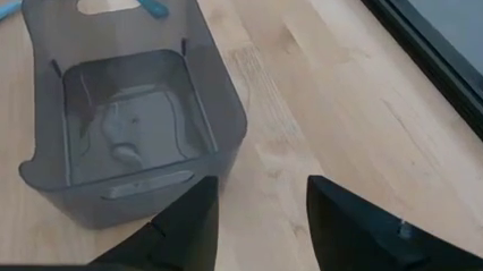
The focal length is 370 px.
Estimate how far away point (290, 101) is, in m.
0.354
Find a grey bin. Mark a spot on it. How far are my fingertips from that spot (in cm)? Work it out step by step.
Where the fingertips would meet: at (262, 189), depth ≈ 10.9 cm
Grey bin: at (142, 120), depth ≈ 32.9 cm
Ahead = object depth - fingertip depth = 32.9 - 10.9 = 22.0 cm
Right of the fingertips ≈ -8.6 cm
Down from the fingertips ≈ -2.4 cm
Distance = √(ahead² + right² + down²) = √(22.0² + (-8.6)² + (-2.4)²) = 23.7 cm
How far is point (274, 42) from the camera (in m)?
0.401
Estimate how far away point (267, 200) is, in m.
0.293
